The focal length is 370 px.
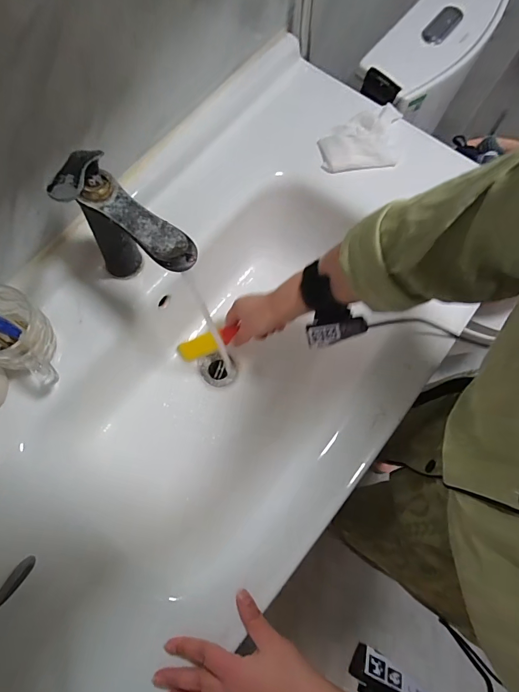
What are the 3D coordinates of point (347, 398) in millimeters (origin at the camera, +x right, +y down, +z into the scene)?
(107, 74, 484)

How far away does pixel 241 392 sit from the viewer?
24.53 inches

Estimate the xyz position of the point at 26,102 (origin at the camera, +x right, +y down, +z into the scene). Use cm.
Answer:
(-22.7, -22.8, 36.3)

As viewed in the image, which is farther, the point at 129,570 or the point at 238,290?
the point at 238,290

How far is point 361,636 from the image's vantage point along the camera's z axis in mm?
1043

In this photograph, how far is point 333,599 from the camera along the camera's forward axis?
1.11m

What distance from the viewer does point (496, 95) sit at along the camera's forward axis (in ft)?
4.46

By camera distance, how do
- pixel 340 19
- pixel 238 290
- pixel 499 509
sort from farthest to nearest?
pixel 340 19, pixel 238 290, pixel 499 509

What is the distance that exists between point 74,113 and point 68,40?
6.3 centimetres

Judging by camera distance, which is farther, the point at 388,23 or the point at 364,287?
the point at 388,23

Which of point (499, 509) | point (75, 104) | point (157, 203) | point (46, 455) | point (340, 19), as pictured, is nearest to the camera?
point (499, 509)

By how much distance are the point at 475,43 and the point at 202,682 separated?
1.08 meters

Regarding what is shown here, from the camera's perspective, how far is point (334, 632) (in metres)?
1.03

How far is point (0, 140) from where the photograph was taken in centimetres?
35.2

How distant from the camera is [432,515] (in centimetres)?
43.2

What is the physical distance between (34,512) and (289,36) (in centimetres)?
80.4

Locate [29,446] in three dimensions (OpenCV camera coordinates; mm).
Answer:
(-326, 145, 476)

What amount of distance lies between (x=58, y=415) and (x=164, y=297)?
235 millimetres

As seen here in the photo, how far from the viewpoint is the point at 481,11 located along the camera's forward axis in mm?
815

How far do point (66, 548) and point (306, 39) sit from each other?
837 mm

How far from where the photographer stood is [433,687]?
0.95 metres

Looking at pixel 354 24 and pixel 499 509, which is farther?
pixel 354 24

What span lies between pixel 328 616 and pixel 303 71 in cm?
133.2
